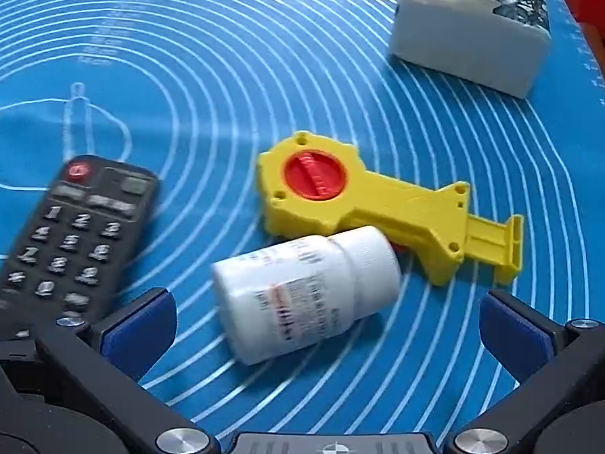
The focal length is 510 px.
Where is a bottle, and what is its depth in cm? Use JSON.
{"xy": [304, 296], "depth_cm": 15.8}
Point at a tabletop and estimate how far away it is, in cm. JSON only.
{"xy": [202, 29], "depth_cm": 29.1}
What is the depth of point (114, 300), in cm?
17.9
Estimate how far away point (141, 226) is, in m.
0.187
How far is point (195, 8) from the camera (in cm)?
30.5
